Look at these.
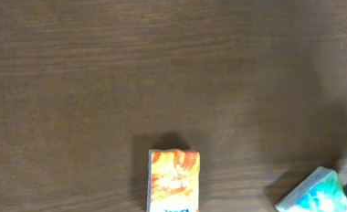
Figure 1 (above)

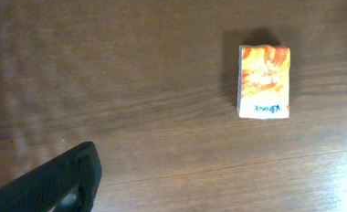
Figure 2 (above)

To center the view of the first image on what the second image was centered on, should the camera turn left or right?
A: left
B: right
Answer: A
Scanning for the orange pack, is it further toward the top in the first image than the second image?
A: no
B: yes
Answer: A
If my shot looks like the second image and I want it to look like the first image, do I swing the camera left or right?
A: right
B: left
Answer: A
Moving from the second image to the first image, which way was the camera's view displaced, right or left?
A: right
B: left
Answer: A
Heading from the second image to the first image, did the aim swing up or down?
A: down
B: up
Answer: B
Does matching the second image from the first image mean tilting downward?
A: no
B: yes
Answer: B
